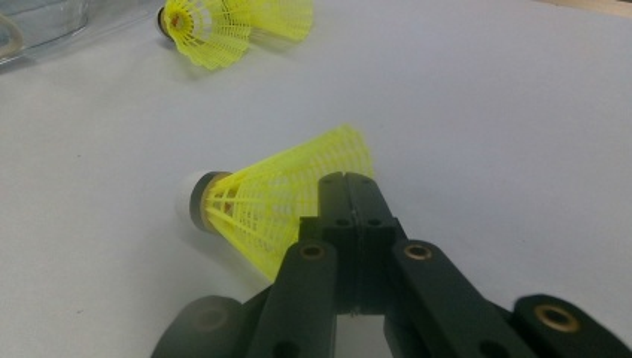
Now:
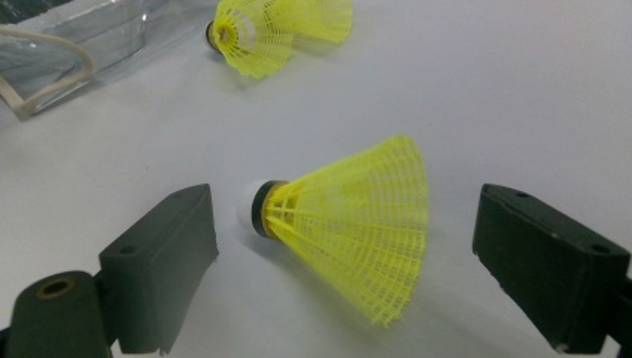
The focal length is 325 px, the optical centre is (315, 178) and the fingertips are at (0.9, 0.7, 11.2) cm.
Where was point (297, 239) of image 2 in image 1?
[235, 230]
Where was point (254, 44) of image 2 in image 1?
[209, 34]
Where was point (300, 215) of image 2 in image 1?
[239, 204]
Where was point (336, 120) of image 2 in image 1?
[288, 115]
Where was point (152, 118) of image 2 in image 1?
[90, 103]
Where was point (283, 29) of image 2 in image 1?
[241, 21]
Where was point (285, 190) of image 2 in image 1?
[227, 180]
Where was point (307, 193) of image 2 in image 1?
[249, 181]
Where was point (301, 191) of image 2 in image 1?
[243, 180]
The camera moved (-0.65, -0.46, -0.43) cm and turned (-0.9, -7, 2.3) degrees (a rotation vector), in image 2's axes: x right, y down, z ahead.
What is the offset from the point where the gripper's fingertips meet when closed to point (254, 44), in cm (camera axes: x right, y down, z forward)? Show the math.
Same point in image 1: (209, 34)
Lens distortion: small
Without the rotation = (209, 34) rotated by (0.9, 7, -2.3) degrees = (245, 36)
Parallax in x = 245 - 254 = -9 px, too small to triangulate
Estimated depth ≈ 26.9 cm
Right of the camera = (x - centre x) * depth / focal length = (254 - 315) * 26.9 / 325 = -5.0 cm
Down from the camera = (y - centre y) * depth / focal length = (44 - 178) * 26.9 / 325 = -11.1 cm
Offset = (right, down, depth) - fingertips = (-5.0, -11.1, 26.9) - (0.9, 0.7, 11.2) = (-5.9, -11.8, 15.7) cm
Would closing now pinch that exact spot? no
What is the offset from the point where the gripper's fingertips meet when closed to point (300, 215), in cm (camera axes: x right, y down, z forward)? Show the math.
Same point in image 1: (239, 204)
Lens distortion: small
Without the rotation = (239, 204) rotated by (0.9, 7, -2.3) degrees = (281, 201)
Parallax in x = 281 - 300 = -19 px
Pixels from centre = 281 - 315 = -34 px
Depth = (focal length * move right - pixels from centre * move ahead) / parallax = (325 * (-0.65) - (-34) * (-0.43)) / (-19) = (-211.25 - 14.62) / (-19) = -225.87 / (-19) = 11.9 cm
Right of the camera = (x - centre x) * depth / focal length = (300 - 315) * 11.9 / 325 = -0.5 cm
Down from the camera = (y - centre y) * depth / focal length = (215 - 178) * 11.9 / 325 = 1.4 cm
Offset = (right, down, depth) - fingertips = (-0.5, 1.4, 11.9) - (0.9, 0.7, 11.2) = (-1.4, 0.7, 0.7) cm
Would closing now pinch that exact spot? yes
